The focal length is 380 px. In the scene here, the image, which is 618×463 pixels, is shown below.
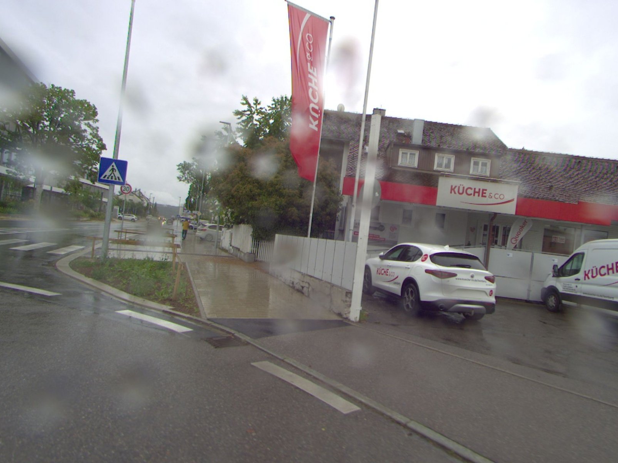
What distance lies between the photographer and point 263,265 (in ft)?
51.0

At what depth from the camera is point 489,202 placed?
13.0 metres

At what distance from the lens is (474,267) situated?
7.98m

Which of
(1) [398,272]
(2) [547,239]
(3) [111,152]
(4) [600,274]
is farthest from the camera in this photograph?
(3) [111,152]

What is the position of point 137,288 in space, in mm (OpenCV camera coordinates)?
(-3446, 1101, 7911)

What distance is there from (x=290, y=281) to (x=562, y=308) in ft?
28.5

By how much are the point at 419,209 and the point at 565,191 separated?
6902 mm

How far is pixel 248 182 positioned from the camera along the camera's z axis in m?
15.9

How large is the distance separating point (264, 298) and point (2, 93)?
44.1 meters

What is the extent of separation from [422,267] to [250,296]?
13.0ft

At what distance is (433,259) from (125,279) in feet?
24.2

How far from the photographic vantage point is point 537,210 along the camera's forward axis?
1292 centimetres

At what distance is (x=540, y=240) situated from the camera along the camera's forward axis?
17034 mm

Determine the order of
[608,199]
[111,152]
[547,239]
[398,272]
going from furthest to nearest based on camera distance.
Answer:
[111,152], [547,239], [608,199], [398,272]

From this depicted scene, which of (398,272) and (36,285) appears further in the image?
(398,272)

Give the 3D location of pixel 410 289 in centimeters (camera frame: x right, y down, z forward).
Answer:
(233, 129, 861)

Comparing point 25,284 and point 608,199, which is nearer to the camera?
point 25,284

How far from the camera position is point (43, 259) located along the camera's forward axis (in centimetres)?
1134

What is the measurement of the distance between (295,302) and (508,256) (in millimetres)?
9168

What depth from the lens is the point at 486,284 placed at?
7940 mm

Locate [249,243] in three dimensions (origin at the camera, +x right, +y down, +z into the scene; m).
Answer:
(-2.64, 0.51, 17.21)

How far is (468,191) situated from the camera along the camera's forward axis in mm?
13124
